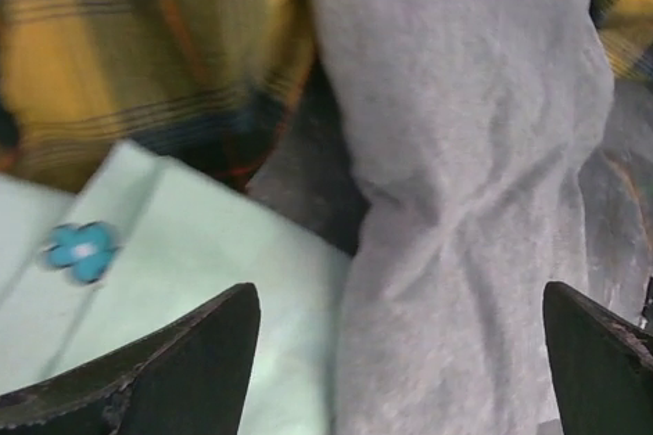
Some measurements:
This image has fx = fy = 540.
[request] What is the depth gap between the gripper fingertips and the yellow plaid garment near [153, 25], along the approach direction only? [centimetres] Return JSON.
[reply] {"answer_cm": 10.1}
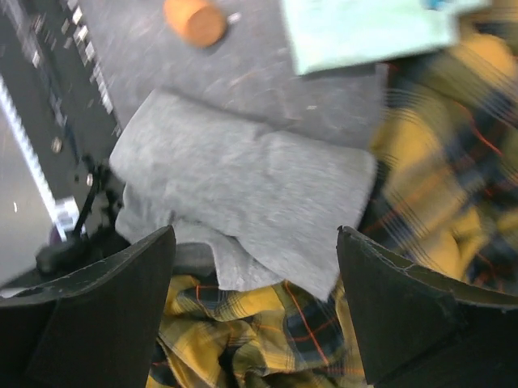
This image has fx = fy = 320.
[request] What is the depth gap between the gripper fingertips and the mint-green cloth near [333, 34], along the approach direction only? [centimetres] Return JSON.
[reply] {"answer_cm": 19.7}
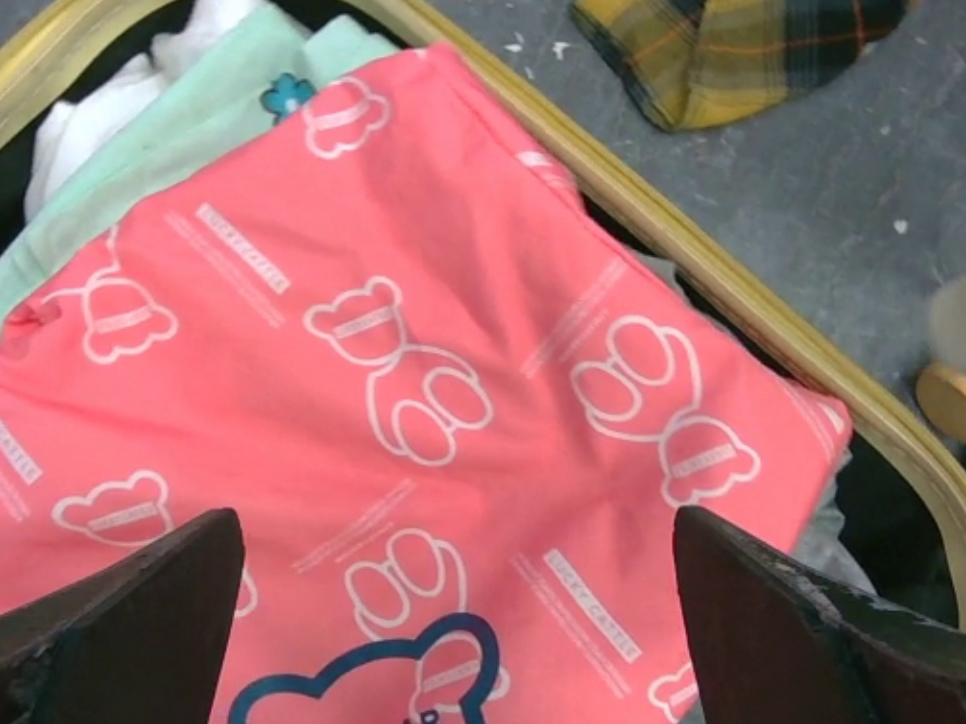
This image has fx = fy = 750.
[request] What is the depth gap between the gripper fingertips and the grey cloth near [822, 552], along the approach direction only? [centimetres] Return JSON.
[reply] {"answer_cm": 5.6}
